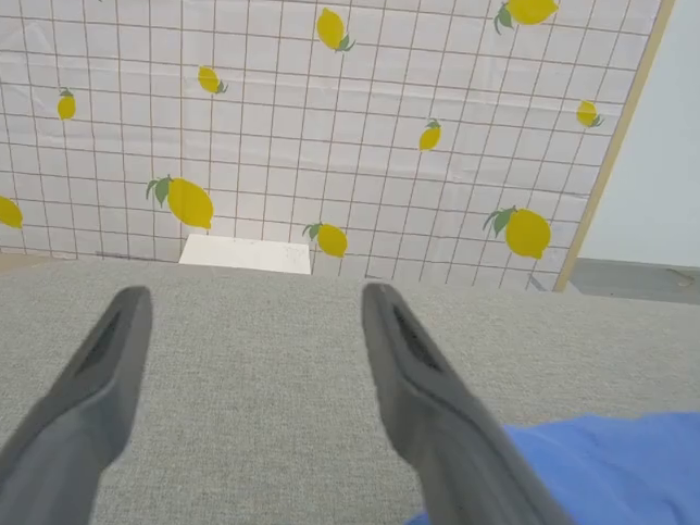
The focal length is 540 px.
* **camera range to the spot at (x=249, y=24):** 779 millimeters
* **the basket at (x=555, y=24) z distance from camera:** Basket not found
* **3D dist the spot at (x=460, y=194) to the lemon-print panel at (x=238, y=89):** 410 millimeters
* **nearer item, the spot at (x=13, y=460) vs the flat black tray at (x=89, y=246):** Not visible
